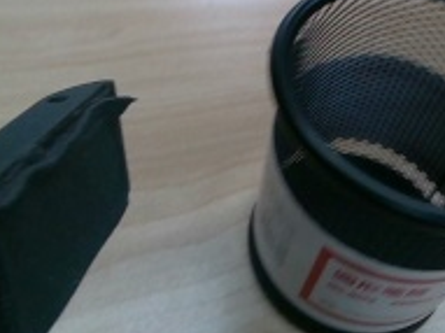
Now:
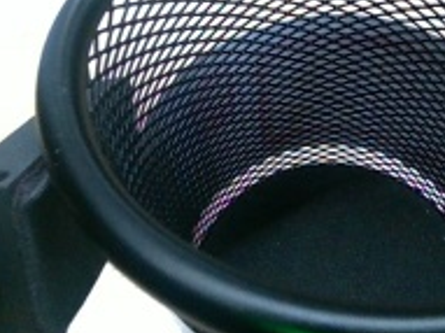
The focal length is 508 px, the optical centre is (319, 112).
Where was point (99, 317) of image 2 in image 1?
out of view
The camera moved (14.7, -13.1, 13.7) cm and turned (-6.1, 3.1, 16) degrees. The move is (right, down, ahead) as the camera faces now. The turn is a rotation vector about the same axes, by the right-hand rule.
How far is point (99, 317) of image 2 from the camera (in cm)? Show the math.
Match in image 1: out of view, so can't triangulate
Depth by eye ≈ 15.5 cm
